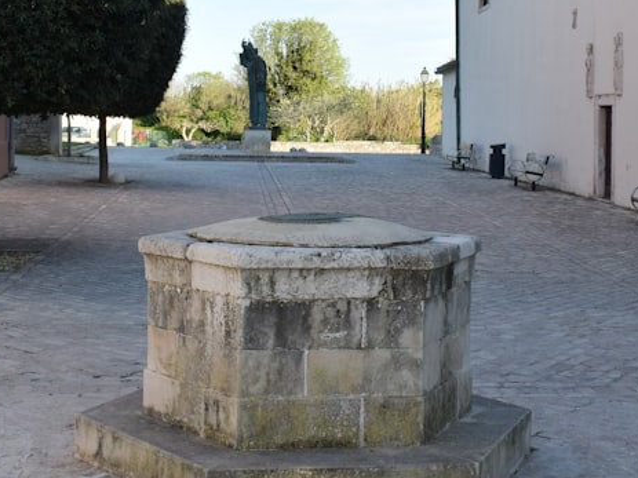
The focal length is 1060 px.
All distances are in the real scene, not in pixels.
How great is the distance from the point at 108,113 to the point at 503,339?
16.1m

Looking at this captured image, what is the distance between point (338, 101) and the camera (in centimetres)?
6016

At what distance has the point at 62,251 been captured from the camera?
12754 millimetres

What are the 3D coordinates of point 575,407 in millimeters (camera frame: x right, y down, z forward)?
(1476, 964, 6238)

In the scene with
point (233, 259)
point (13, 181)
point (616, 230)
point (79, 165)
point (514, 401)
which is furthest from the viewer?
point (79, 165)

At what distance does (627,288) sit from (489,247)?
323 centimetres

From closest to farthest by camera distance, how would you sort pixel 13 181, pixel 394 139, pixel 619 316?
pixel 619 316 → pixel 13 181 → pixel 394 139

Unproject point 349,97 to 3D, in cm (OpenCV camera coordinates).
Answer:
(175, -820, 6061)

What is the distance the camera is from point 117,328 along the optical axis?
8245mm

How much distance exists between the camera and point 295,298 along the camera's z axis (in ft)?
14.4

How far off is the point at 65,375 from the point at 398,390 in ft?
9.50

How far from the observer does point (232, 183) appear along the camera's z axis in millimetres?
24626

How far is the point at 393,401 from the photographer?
4.54 meters

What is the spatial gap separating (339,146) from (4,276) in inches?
1529

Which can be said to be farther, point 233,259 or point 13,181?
point 13,181

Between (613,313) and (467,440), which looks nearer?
(467,440)

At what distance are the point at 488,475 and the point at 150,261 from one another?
1.74 m

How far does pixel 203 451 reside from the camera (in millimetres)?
4489

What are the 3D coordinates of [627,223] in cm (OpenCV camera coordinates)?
(482, -25, 1671)

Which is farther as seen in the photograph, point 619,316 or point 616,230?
point 616,230

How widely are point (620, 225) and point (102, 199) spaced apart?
31.1 ft

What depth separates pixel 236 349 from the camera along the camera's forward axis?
4.43 meters

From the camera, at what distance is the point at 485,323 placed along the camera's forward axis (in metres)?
8.83
